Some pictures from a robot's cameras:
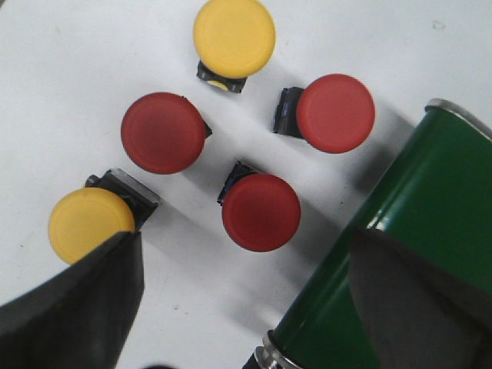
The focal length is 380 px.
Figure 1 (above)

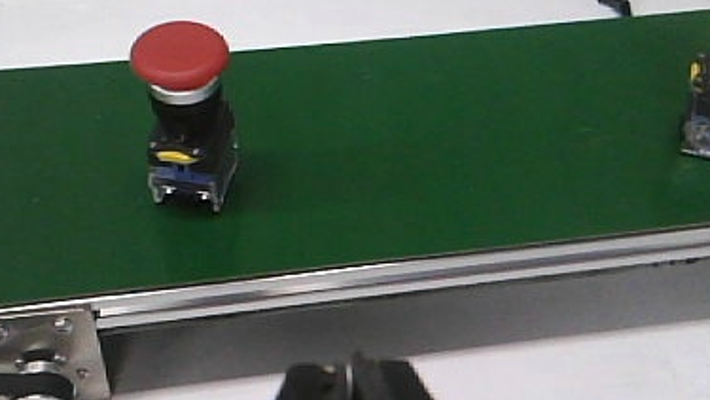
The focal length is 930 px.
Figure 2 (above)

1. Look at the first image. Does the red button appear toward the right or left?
Left
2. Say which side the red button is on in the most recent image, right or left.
Left
